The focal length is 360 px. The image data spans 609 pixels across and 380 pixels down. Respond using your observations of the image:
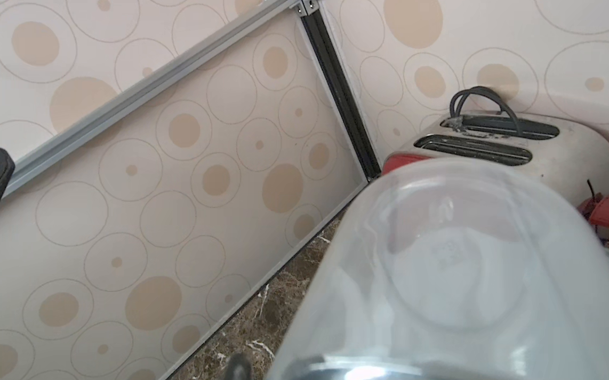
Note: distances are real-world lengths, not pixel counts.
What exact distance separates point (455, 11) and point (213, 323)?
0.695 meters

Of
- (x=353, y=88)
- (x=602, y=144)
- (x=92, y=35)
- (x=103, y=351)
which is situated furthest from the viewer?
(x=353, y=88)

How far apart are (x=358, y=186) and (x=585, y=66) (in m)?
0.531

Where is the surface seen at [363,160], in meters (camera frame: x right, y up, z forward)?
(0.139, 0.070, 0.881)

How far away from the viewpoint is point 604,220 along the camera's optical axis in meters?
0.414

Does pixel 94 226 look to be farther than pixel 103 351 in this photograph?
No

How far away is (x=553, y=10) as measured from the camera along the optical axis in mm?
427

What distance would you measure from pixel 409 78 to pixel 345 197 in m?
0.338

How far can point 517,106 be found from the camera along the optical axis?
53.4 centimetres

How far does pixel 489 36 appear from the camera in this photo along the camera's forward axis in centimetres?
49.9

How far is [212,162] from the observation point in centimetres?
68.1

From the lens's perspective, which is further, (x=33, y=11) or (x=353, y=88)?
(x=353, y=88)

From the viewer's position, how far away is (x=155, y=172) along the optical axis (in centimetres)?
62.3

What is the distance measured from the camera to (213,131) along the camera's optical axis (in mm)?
667

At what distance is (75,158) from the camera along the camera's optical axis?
1.780 ft

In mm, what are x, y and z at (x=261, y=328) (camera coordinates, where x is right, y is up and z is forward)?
(-81, -232, 658)

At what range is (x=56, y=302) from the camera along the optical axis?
1.901 ft

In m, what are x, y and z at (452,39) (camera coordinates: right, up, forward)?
(0.216, 0.210, 0.540)

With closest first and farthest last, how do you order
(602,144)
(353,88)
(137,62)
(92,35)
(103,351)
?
(602,144) → (92,35) → (137,62) → (103,351) → (353,88)

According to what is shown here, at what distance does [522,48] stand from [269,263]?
59.1cm

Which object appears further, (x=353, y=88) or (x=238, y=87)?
(x=353, y=88)

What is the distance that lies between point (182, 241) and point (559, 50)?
642mm

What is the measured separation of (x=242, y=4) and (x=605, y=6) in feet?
1.693
